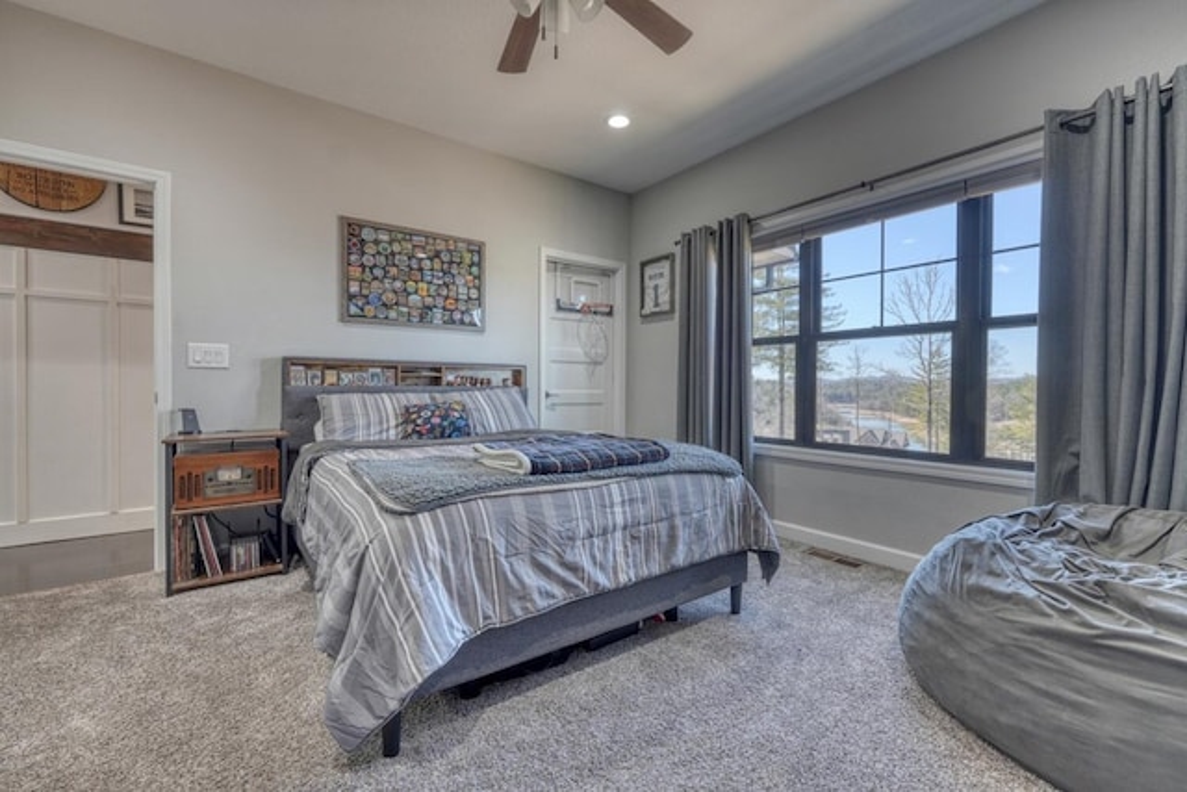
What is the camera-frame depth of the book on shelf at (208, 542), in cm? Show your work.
Edges: (198, 514), (215, 577)
True size parallel to the image plane ≈ 32.1 cm
Size in the image = √((215 − 198)² + (577 − 514)²) = 65 px
Focal length ≈ 530 px
Depth = focal length × true size / size in the image = 530 × 32.1 / 65 = 261.7 cm
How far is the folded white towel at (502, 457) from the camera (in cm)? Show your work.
Edges: (474, 452), (531, 463)
True size parallel to the image plane ≈ 20.9 cm
Size in the image = √((531 − 474)² + (463 − 452)²) = 58 px
Depth = focal length × true size / size in the image = 530 × 20.9 / 58 = 191.0 cm
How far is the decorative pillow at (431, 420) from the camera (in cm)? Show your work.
Edges: (399, 425), (470, 420)
True size parallel to the image plane ≈ 40.0 cm
Size in the image = √((470 − 399)² + (425 − 420)²) = 71 px
Depth = focal length × true size / size in the image = 530 × 40.0 / 71 = 298.6 cm
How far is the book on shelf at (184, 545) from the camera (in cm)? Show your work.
Edges: (182, 515), (183, 582)
True size parallel to the image plane ≈ 32.2 cm
Size in the image = √((183 − 182)² + (582 − 515)²) = 67 px
Depth = focal length × true size / size in the image = 530 × 32.2 / 67 = 254.7 cm
